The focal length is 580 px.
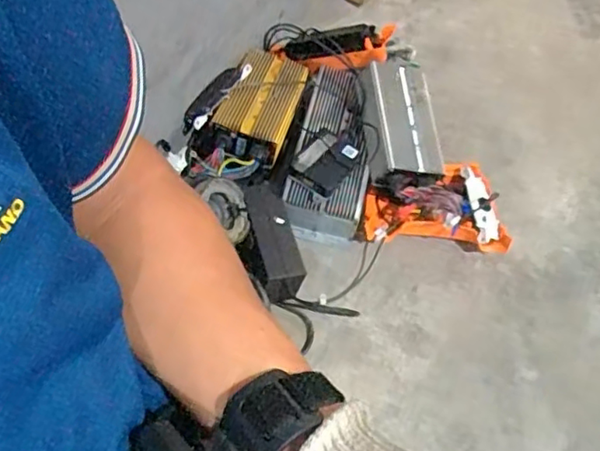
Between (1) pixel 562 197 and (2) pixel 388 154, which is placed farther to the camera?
(1) pixel 562 197

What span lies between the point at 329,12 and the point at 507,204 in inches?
23.69

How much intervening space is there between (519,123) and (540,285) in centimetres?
36.5

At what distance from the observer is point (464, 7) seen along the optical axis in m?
1.343

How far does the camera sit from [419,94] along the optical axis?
3.453ft

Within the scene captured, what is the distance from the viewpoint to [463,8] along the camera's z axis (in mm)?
1341

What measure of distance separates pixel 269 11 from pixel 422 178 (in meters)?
0.441

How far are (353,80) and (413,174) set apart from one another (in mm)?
228

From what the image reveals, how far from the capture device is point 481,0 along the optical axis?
53.24 inches

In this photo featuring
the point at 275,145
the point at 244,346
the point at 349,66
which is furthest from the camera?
the point at 349,66

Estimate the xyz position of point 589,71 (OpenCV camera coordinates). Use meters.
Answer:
(0.621, -0.331, 1.254)

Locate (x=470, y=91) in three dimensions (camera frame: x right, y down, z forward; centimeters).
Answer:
(36.2, -28.4, 123.9)

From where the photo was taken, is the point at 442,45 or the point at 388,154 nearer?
the point at 388,154

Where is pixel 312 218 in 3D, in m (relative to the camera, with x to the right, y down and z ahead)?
(0.021, -0.013, 1.039)

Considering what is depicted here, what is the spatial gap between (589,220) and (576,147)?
168 mm

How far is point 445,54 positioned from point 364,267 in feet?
1.819

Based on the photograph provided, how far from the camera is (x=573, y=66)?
1.264 meters

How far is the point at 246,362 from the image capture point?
0.941ft

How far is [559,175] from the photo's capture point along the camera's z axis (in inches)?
45.07

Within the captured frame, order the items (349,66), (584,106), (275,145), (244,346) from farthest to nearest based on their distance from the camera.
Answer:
1. (584,106)
2. (349,66)
3. (275,145)
4. (244,346)

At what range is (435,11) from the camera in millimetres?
1327

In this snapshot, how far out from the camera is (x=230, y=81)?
1.032 m

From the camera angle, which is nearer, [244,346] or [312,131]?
[244,346]
